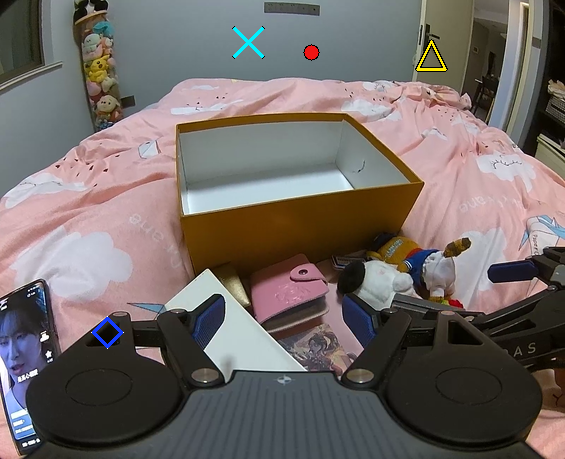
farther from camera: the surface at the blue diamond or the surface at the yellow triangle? surface at the yellow triangle
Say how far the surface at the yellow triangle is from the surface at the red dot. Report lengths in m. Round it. 1.0
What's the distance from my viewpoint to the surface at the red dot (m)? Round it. 1.7
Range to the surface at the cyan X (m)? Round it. 1.6
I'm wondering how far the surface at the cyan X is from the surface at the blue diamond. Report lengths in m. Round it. 2.1
